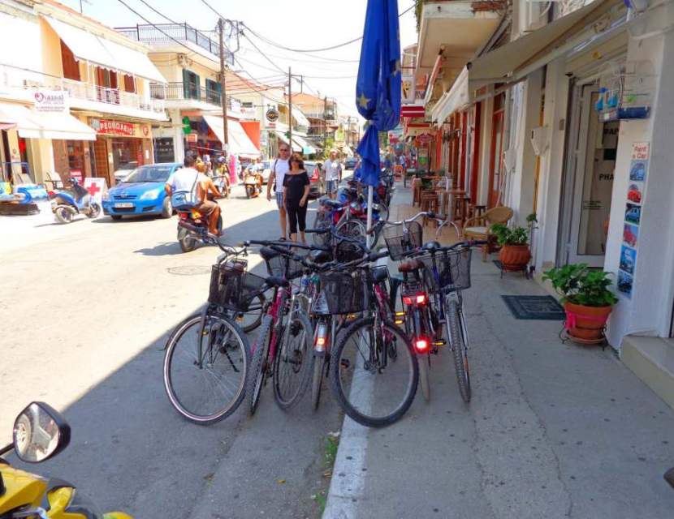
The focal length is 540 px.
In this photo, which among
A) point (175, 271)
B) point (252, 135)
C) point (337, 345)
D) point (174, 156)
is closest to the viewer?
point (337, 345)

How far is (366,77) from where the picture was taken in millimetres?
5336

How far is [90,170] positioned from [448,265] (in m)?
26.4

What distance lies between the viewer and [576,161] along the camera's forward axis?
6660mm

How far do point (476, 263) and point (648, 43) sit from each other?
4.45 m

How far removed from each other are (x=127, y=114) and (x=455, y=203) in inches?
795

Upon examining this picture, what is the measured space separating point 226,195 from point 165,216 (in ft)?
25.0

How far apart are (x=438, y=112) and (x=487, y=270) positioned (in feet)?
11.3

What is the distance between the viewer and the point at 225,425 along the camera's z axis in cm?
375

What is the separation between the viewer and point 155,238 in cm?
1152

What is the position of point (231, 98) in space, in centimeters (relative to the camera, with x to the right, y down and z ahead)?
(-825, -1264, 4256)

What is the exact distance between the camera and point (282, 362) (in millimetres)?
3932

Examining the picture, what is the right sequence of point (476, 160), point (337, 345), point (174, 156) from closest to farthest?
point (337, 345), point (476, 160), point (174, 156)

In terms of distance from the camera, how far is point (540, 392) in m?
3.96

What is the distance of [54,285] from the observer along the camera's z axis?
24.8ft

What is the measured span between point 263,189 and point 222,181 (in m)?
3.71

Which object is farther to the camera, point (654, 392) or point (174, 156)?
point (174, 156)

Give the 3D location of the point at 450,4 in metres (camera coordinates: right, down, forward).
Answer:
(1.85, -4.18, 8.88)

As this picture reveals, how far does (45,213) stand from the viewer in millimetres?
16156

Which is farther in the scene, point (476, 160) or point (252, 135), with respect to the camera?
point (252, 135)

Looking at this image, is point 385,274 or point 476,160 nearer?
point 385,274

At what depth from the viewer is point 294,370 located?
3.96 metres

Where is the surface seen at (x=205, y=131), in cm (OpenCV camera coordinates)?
(-877, -855, 3628)
